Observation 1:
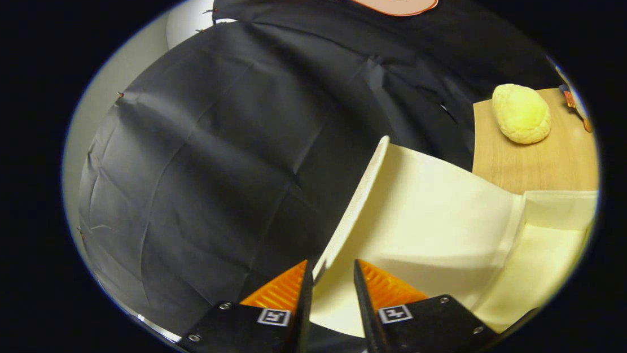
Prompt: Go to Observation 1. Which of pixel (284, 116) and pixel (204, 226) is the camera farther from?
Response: pixel (284, 116)

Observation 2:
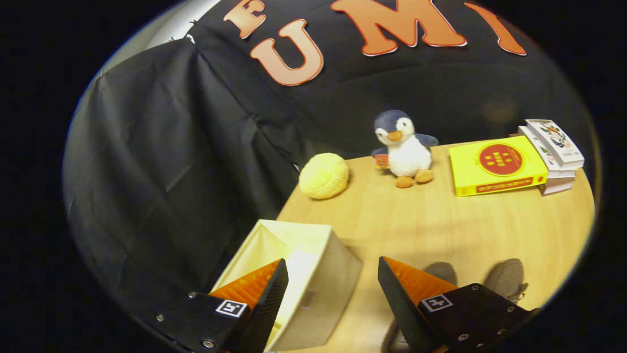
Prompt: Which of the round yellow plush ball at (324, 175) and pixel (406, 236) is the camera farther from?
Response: the round yellow plush ball at (324, 175)

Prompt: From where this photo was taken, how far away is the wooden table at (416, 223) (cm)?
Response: 36 cm

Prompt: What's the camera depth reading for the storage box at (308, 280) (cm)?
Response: 21 cm

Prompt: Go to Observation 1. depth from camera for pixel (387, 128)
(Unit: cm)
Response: 62 cm

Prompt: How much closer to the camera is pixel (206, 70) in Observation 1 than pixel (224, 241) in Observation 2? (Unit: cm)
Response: 24 cm

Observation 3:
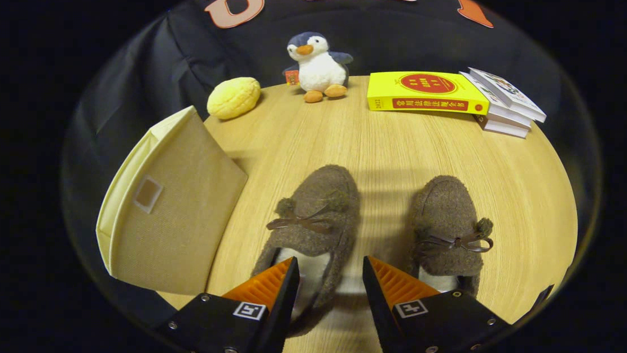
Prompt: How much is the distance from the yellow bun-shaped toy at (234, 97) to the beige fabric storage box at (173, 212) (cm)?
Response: 39 cm

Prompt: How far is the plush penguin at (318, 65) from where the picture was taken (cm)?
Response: 37 cm

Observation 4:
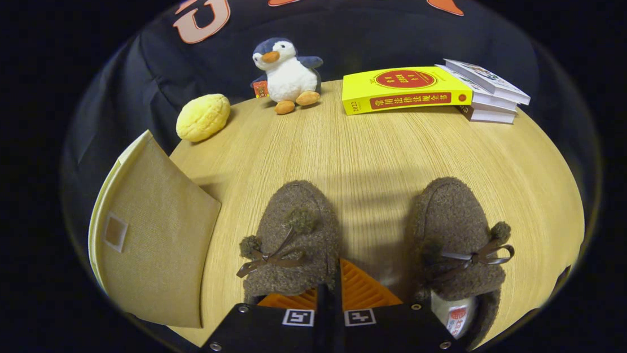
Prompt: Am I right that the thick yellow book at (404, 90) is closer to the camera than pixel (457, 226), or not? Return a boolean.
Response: false

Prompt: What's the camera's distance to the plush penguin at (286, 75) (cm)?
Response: 36 cm

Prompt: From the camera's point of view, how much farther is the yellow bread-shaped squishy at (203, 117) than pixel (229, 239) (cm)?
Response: 17 cm

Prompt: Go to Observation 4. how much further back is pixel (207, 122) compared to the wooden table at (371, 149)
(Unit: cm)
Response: 14 cm

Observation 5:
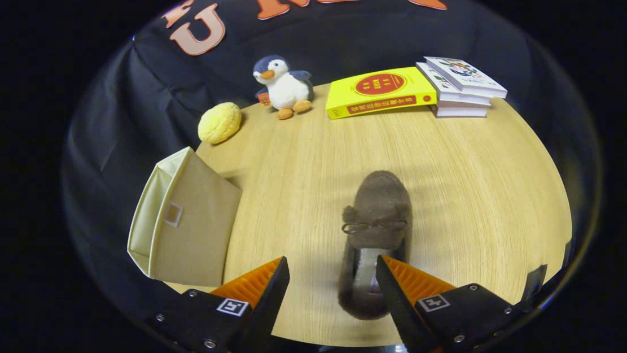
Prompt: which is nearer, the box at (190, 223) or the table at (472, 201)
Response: the table

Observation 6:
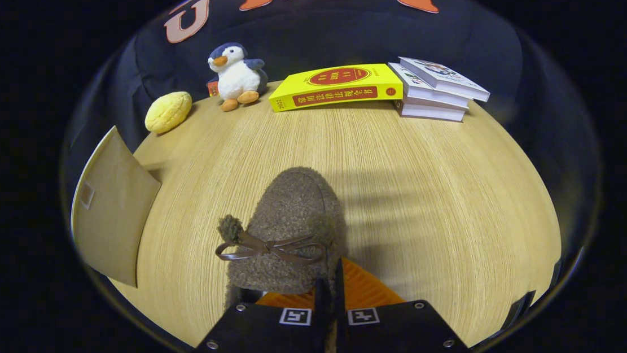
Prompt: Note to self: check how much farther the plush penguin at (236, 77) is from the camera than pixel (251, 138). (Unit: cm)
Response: 5 cm

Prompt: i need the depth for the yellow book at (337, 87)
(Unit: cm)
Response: 31 cm

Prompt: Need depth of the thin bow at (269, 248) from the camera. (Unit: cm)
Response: 11 cm

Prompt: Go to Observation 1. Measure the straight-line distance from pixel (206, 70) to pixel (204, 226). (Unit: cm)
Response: 67 cm

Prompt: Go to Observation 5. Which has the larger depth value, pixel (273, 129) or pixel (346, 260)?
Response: pixel (273, 129)

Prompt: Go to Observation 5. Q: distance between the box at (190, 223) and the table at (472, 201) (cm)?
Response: 48 cm

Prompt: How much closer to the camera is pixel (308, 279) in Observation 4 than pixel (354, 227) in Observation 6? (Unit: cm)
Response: 9 cm

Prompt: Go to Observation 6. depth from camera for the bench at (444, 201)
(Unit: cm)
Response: 19 cm

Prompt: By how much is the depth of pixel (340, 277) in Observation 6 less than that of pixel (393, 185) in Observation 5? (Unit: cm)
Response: 13 cm

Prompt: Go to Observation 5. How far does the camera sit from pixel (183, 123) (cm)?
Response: 79 cm

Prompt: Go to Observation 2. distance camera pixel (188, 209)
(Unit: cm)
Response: 67 cm

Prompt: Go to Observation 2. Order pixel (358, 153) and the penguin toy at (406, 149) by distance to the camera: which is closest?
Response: the penguin toy at (406, 149)

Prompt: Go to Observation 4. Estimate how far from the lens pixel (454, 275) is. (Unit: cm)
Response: 8 cm

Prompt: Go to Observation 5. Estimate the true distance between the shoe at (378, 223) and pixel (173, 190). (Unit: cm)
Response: 31 cm

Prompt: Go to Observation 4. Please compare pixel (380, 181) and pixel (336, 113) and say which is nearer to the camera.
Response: pixel (380, 181)

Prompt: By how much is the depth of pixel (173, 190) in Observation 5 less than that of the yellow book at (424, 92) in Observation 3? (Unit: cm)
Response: 5 cm

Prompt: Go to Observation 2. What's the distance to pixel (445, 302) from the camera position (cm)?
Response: 5 cm

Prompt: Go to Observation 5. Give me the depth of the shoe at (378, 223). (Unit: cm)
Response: 20 cm

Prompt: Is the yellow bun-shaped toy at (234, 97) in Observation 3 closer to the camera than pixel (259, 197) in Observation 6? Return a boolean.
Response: false

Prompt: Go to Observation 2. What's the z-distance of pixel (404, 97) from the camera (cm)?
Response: 52 cm

